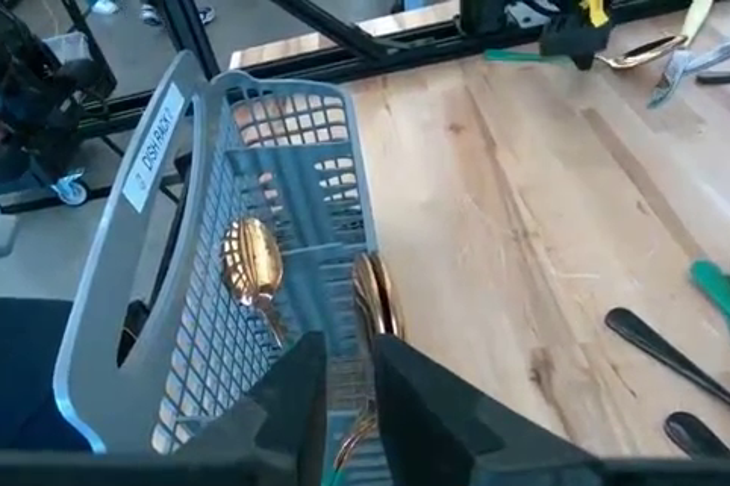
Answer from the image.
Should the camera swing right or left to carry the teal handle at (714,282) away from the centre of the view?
Left
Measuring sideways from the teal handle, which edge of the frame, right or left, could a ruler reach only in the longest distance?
Left
